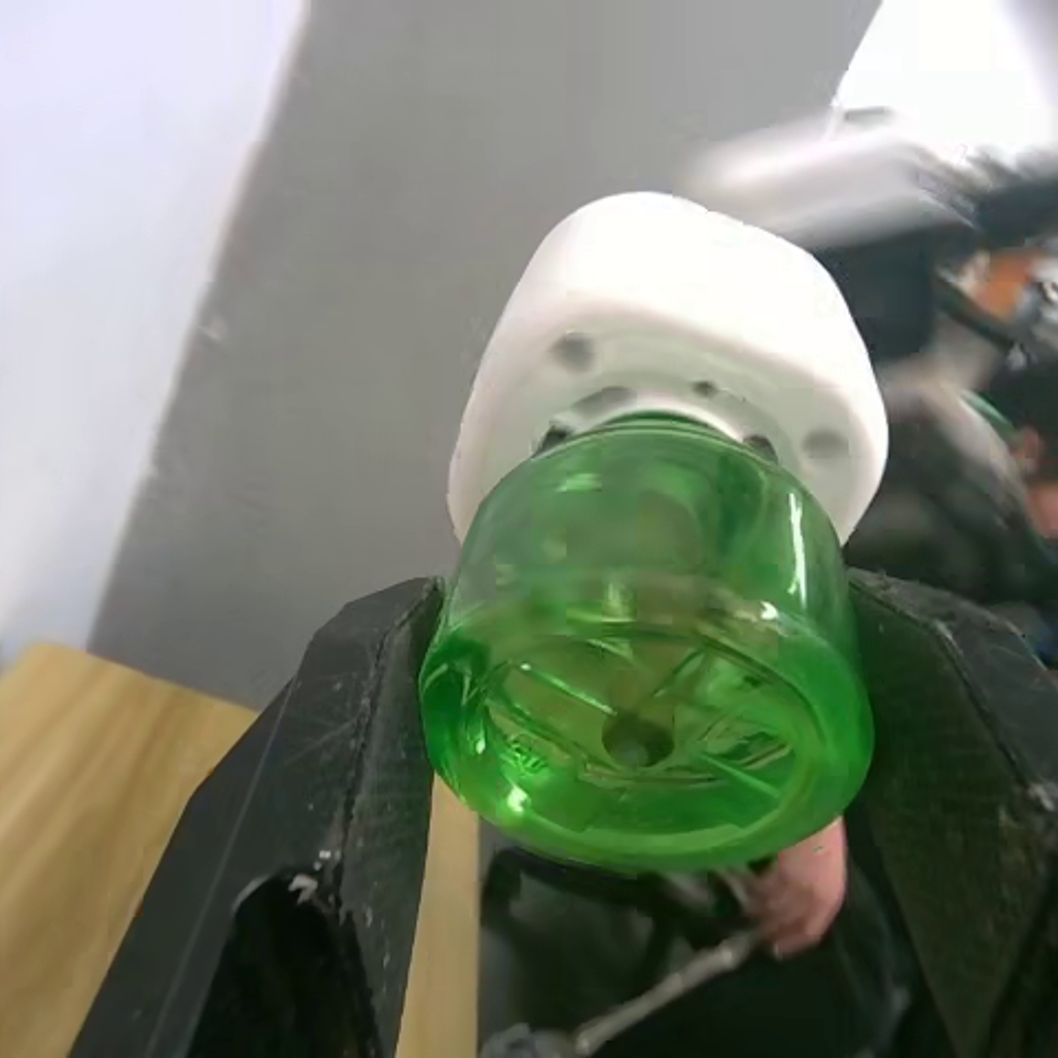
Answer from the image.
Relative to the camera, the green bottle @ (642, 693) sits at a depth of 81 millimetres.
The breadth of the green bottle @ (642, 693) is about 41 millimetres.
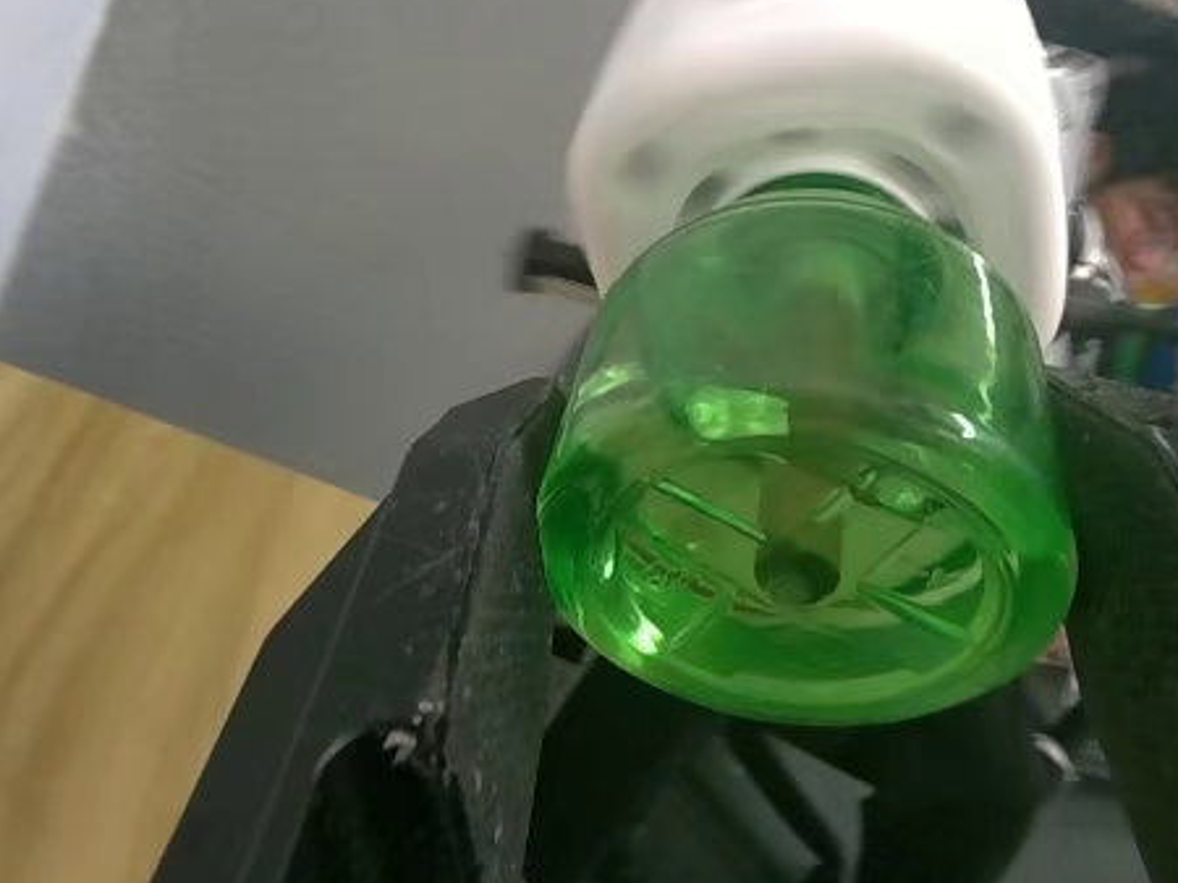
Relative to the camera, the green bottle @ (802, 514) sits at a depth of 83 millimetres.
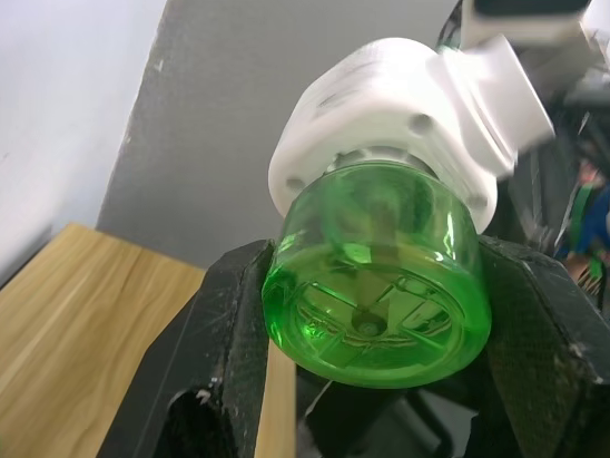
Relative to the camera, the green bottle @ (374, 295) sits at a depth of 83 millimetres.
